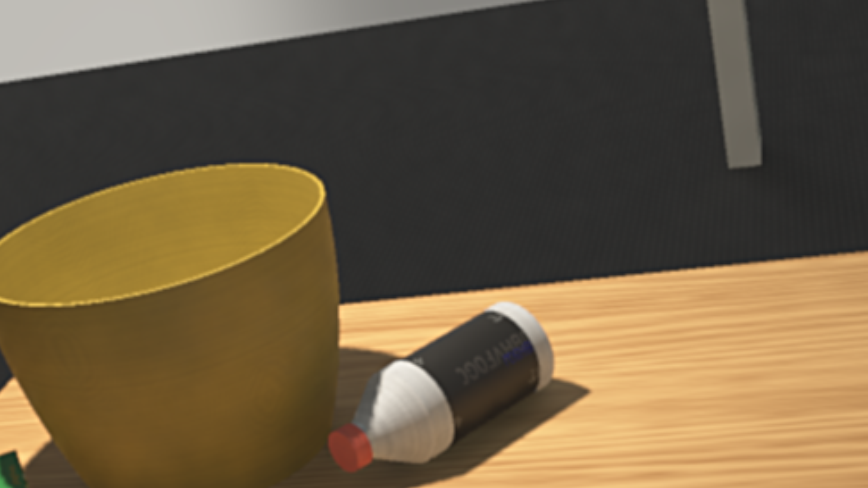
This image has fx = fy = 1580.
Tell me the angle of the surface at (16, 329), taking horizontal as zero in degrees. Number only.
88
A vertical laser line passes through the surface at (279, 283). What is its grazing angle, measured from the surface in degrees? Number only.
3
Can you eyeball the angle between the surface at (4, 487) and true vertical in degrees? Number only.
90
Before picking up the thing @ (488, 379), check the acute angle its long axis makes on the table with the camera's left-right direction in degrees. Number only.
44
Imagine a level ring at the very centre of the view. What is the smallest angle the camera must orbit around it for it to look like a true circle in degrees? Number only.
69
